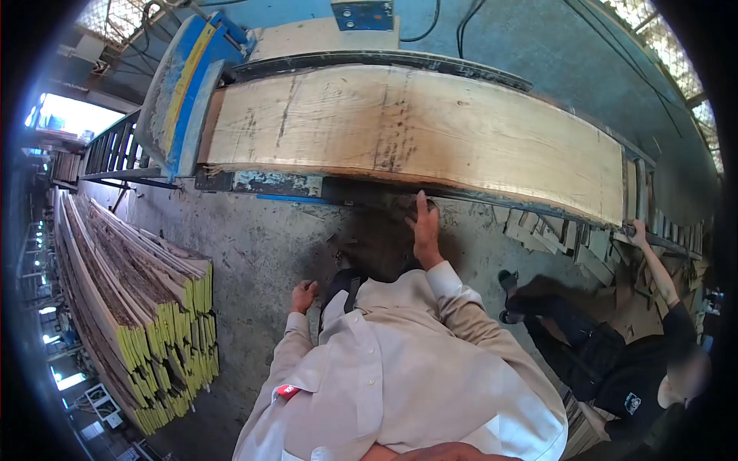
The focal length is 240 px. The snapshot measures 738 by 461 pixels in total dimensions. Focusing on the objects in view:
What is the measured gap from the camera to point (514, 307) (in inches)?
52.33

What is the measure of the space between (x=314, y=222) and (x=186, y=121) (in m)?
1.078

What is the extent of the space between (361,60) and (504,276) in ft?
4.853

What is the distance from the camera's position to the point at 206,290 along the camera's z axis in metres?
1.471

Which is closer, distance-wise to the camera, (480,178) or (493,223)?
(480,178)

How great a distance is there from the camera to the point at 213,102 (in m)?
0.590

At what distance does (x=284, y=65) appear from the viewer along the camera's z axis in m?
0.552

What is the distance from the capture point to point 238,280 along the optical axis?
1.617 meters

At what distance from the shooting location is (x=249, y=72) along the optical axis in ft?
1.885

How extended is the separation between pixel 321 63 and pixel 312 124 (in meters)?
0.208

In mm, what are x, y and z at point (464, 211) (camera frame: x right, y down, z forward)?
(581, -131, 1382)

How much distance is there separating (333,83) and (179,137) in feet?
1.533

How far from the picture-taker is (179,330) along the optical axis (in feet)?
3.654

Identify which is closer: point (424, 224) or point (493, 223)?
point (424, 224)

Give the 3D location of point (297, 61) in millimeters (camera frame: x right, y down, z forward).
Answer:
(-218, -505, 535)

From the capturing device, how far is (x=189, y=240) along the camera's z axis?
5.405 feet

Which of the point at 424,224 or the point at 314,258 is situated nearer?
the point at 424,224

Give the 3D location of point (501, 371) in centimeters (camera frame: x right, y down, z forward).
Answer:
(16.2, 17.4, 22.3)

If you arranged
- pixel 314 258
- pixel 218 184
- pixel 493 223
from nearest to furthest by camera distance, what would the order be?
pixel 218 184, pixel 493 223, pixel 314 258

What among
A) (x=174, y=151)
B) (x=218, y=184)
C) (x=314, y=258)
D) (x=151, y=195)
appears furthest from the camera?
(x=151, y=195)

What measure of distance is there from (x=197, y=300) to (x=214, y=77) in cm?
155.9

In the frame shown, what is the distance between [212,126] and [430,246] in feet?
2.522

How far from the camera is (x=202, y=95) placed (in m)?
0.465
